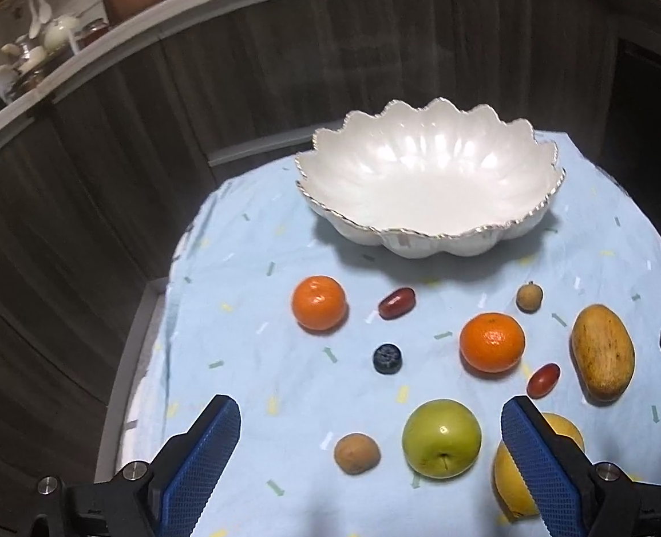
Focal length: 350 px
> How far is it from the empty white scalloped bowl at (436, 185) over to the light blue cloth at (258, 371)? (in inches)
11.4 in
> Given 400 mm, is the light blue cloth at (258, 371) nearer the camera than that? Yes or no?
Yes
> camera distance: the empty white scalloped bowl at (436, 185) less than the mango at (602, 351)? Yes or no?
No
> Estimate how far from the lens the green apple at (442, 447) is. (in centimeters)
16.6 cm
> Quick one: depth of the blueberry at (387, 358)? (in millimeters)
245 mm
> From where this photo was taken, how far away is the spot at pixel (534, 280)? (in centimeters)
27.6 cm
